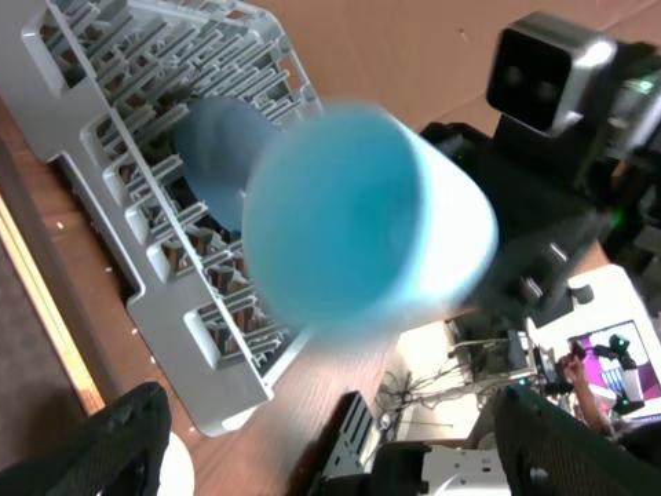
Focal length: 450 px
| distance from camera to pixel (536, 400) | 8.3 cm |
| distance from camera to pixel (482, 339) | 313.0 cm |
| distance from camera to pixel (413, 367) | 321.0 cm |
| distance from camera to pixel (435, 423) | 299.5 cm |
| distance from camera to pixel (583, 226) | 19.8 cm |
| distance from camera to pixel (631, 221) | 27.9 cm |
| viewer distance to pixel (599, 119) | 20.5 cm |
